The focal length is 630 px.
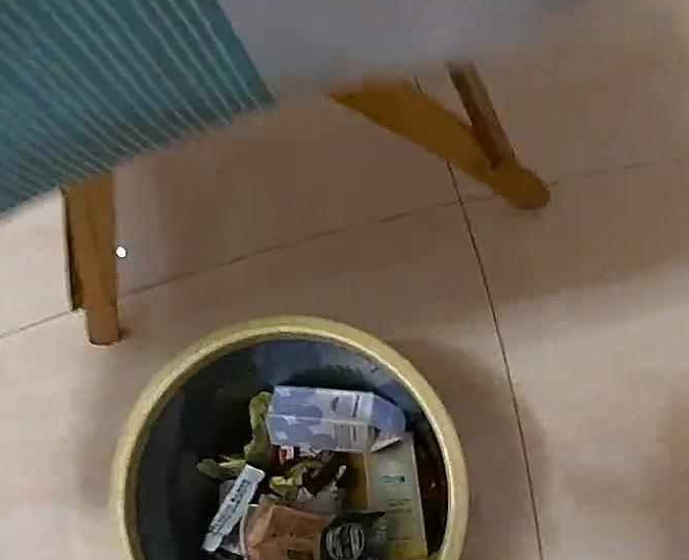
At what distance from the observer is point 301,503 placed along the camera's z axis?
475mm

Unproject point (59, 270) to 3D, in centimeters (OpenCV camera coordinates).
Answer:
(-37.5, -2.3, 77.8)

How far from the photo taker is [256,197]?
0.746 m

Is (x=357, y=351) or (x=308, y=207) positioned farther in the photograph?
(x=308, y=207)

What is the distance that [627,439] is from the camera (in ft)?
1.884

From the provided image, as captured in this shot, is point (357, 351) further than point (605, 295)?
No

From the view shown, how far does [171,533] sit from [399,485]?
0.637 feet

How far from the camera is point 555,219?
2.182ft

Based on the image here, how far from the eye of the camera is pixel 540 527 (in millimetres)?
562

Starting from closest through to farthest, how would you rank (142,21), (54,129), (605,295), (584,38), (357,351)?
(142,21) < (54,129) < (357,351) < (605,295) < (584,38)

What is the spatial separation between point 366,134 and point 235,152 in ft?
0.543

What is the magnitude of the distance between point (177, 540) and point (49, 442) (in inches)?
13.46

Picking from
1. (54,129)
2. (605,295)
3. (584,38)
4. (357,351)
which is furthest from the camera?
(584,38)

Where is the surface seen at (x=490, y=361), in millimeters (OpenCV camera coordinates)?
(150, 78, 628)

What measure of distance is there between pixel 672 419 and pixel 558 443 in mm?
128

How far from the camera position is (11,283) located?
0.791m

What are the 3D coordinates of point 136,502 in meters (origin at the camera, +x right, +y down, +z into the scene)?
(-0.150, 0.161, 0.417)

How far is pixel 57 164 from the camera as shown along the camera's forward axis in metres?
0.169

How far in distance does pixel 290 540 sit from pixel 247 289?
1.088 feet

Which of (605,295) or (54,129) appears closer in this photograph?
(54,129)

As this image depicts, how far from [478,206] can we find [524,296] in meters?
0.112

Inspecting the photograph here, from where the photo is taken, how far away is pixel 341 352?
432 mm

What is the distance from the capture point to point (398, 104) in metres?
0.440
